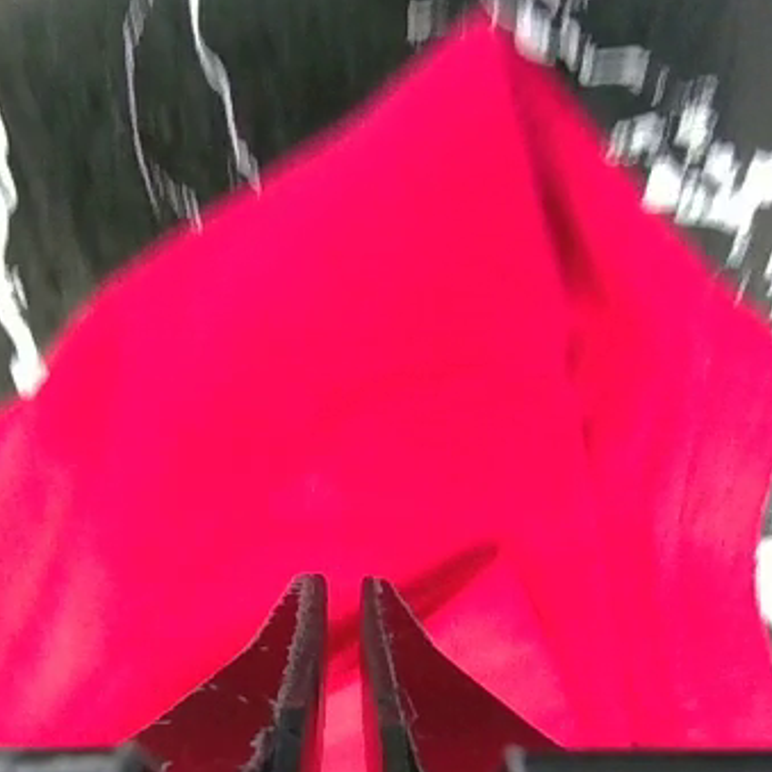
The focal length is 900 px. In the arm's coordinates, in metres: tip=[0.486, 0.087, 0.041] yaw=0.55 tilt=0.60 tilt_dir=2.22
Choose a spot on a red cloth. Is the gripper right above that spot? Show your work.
Red cloth: pixel (429, 365)
Spot straight below the gripper: (351, 541)
Gap right in the picture ≈ 0.015 m
Gap up in the picture ≈ 0.036 m
Picture right, in the arm's axes = (cos(yaw), sin(yaw)) = (cos(0.55), sin(0.55)) = (0.853, 0.523)
Picture up, in the arm's axes = (-sin(yaw), cos(yaw)) = (-0.523, 0.853)
Move = gap right * picture right + gap up * picture up = 0.015 * (0.853, 0.523) + 0.036 * (-0.523, 0.853) = (-0.006, 0.039) m
Goal = tip + move = (0.486, 0.087) + (-0.006, 0.039) = (0.480, 0.126) m
Distance to move = sqrt((-0.006)^2 + 0.039^2) = 0.039 m
Lined up (within 0.02 m)? 0.039 >= 0.02, so no
